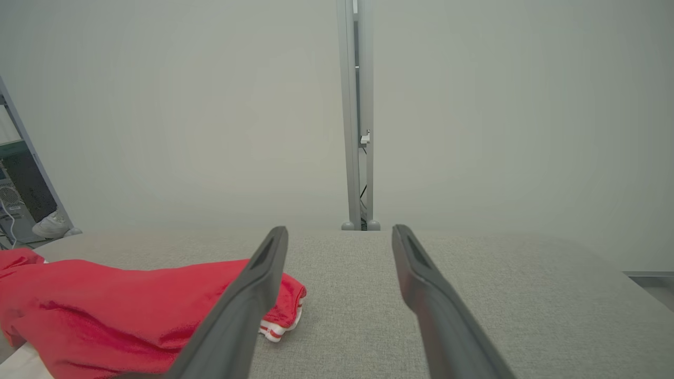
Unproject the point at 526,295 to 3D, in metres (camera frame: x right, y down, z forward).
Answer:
(0.221, 0.098, 0.296)

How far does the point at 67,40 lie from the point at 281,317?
0.927 meters

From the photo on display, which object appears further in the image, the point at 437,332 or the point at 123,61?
the point at 123,61

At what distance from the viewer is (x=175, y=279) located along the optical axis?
27.5 cm

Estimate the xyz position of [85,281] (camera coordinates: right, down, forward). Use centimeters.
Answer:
(-32.4, 9.2, 32.5)

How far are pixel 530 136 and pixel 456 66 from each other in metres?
0.249

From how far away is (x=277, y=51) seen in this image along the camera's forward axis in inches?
23.90

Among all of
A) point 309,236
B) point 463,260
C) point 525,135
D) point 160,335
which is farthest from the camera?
point 525,135

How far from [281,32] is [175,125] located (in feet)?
1.231

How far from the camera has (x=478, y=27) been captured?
543mm

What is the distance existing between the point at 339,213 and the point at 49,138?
0.909 metres

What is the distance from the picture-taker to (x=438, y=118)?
630 millimetres

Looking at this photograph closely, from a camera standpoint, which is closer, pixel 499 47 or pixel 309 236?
pixel 309 236

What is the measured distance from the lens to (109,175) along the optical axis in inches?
31.05

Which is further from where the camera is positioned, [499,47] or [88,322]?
[499,47]

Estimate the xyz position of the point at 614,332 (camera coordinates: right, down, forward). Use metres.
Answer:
(0.276, 0.121, 0.243)

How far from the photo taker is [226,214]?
80.5 centimetres

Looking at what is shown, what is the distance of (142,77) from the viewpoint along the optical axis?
0.658m

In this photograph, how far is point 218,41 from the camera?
610 millimetres

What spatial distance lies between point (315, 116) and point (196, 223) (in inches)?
20.16

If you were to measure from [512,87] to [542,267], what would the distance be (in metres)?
0.447

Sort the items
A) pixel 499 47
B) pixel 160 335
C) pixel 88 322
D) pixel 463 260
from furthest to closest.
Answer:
pixel 499 47 > pixel 463 260 > pixel 88 322 > pixel 160 335

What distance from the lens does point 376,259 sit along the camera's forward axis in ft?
1.241
